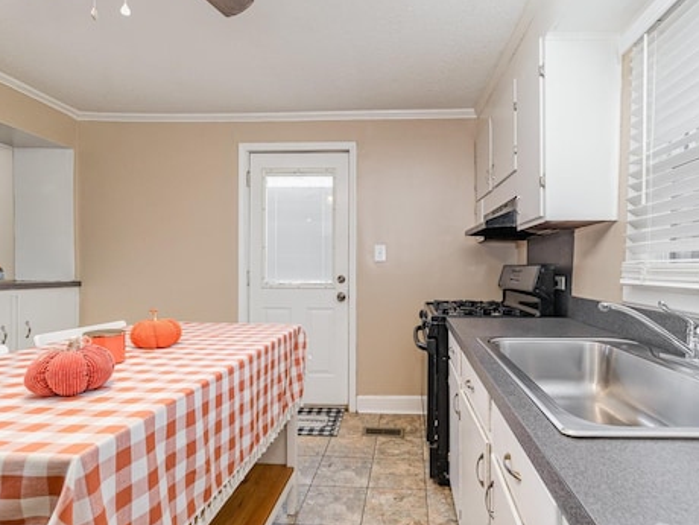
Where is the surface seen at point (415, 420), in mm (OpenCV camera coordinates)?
(521, 1215, 3116)

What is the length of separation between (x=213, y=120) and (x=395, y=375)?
257cm

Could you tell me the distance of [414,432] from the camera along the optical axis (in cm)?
288

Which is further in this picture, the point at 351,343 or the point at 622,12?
the point at 351,343

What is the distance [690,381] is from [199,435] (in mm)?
1272

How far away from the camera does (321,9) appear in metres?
2.01

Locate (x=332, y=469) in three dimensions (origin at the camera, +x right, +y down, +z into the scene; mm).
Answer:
(-88, 1194, 2394)

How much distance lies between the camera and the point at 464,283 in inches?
126

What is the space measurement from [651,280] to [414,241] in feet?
6.50

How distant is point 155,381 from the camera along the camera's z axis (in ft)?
3.65

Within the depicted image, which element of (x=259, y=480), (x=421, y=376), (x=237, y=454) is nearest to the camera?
(x=237, y=454)

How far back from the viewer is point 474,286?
318 cm

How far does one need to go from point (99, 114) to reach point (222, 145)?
3.44 feet

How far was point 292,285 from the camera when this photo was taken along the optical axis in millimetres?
3461

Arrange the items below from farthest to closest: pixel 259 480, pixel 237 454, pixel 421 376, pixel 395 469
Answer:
1. pixel 421 376
2. pixel 395 469
3. pixel 259 480
4. pixel 237 454

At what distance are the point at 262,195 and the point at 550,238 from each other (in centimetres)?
227

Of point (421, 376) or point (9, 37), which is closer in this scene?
point (9, 37)

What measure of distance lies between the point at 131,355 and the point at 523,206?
5.61ft

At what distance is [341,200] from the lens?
11.0 feet

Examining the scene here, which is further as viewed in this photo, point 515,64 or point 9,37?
point 9,37

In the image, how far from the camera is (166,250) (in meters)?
3.60

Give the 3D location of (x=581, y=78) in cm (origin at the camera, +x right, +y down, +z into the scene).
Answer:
(98, -77, 162)

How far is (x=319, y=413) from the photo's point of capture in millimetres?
3310
